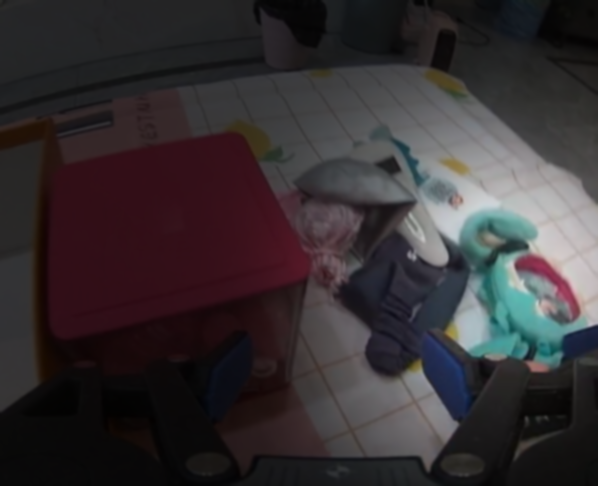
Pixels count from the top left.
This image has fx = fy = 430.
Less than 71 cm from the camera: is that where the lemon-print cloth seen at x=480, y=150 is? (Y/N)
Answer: Y
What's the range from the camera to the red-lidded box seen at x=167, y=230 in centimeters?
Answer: 19.4 cm
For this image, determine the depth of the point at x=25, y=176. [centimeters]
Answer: 26.8 cm
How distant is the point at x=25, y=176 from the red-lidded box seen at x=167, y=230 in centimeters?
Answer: 16.4 cm
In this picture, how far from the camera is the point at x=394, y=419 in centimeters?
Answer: 25.5 cm
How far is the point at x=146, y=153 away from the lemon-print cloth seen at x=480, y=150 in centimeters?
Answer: 37.9 cm
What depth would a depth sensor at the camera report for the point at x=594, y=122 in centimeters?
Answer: 149.0 cm
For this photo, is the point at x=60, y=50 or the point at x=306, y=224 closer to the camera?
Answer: the point at x=306, y=224
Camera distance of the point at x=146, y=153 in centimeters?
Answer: 23.0 cm
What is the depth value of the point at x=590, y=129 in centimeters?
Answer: 143.4 cm
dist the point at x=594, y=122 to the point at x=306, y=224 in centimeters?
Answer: 178.5 cm
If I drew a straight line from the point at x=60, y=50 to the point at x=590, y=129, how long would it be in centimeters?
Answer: 209.2 cm
